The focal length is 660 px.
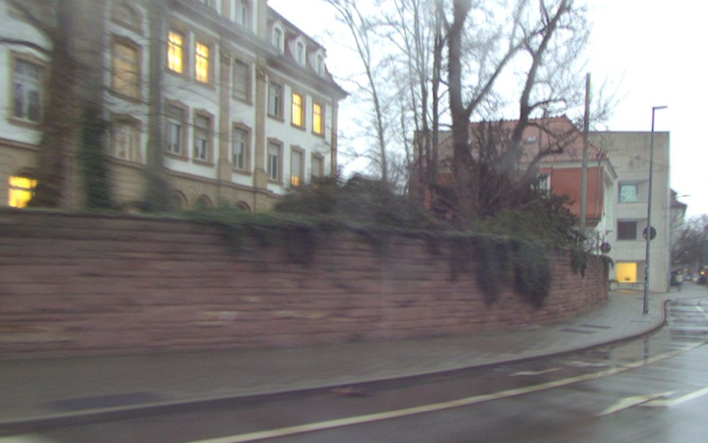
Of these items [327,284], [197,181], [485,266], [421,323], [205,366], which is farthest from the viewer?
[197,181]

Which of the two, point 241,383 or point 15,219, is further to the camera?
point 15,219

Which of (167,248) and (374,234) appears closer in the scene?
(167,248)

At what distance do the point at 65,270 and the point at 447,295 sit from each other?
27.7 ft

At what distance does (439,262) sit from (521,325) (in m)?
4.26

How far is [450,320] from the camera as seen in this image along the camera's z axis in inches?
624

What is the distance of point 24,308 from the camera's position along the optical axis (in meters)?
10.9

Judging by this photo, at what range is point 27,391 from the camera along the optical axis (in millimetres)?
8092

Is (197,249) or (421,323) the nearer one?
(197,249)

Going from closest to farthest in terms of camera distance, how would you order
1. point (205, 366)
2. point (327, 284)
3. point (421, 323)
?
point (205, 366), point (327, 284), point (421, 323)

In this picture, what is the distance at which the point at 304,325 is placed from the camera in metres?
13.2

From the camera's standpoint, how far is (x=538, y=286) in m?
18.5

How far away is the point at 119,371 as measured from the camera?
31.7 ft

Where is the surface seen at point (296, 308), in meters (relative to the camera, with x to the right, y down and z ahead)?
(-1.12, 1.66, 13.14)

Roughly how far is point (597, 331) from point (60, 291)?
44.8 ft

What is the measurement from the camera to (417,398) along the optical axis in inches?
583

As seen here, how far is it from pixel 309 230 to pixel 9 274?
17.3 feet

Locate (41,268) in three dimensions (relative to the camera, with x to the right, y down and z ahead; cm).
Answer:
(-505, 74, 1096)

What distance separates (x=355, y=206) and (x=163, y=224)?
504 centimetres

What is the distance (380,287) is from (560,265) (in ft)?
29.7

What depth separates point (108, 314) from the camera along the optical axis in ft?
37.4

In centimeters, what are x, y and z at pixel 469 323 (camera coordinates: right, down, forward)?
(290, 244, 1634)

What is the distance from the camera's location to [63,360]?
34.6 feet
